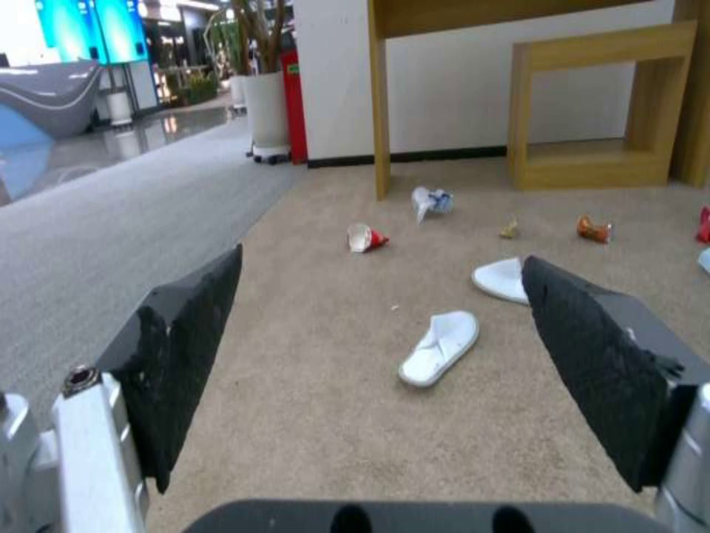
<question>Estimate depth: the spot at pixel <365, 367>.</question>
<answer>approx. 0.848 meters</answer>
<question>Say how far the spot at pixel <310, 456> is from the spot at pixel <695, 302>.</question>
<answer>approx. 0.982 meters</answer>
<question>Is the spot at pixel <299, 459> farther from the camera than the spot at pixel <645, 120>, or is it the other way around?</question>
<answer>the spot at pixel <645, 120></answer>
